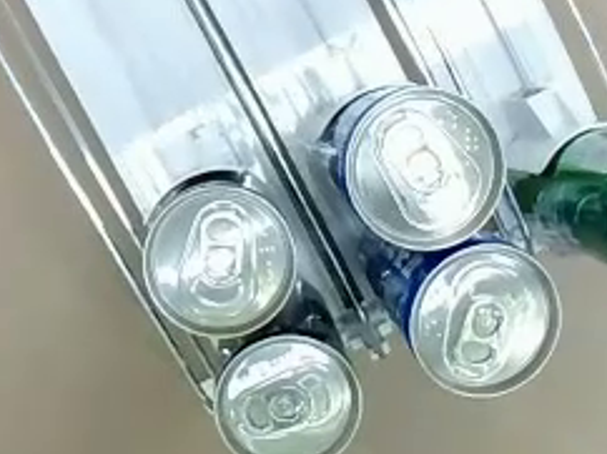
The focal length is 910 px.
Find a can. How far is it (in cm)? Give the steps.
Pixel: (415, 151)
Edges: (375, 91), (467, 238)
Apparent span = √((467 − 375)² + (238 − 91)²) = 173 px
True span ≈ 5.5 cm
Distance = focal length × true span ÷ apparent span = 910 × 5.5 ÷ 173 = 28.9 cm
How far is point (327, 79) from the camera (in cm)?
40.1
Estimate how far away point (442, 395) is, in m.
0.444
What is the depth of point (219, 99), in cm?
40.5
